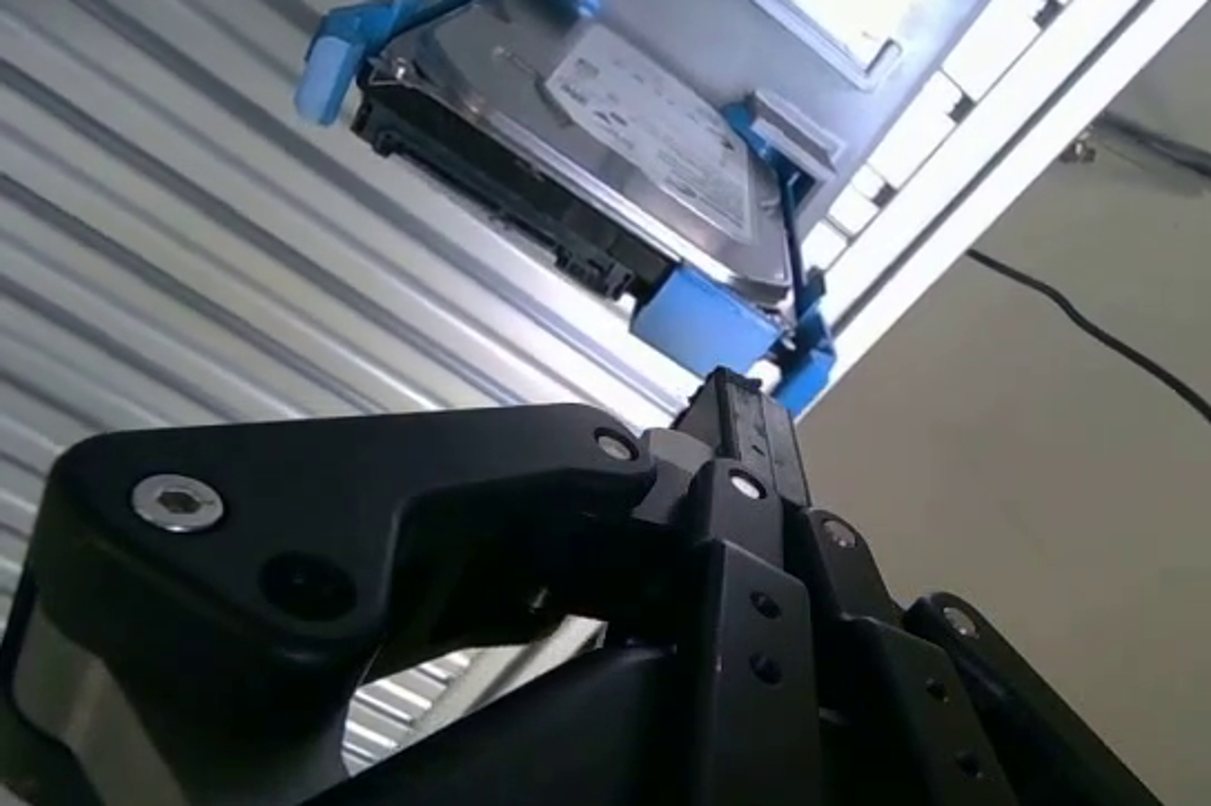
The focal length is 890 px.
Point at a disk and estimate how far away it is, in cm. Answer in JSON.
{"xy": [648, 139], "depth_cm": 21.6}
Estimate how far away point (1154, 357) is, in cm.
124.6
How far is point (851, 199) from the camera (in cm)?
33.0
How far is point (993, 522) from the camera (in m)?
1.406
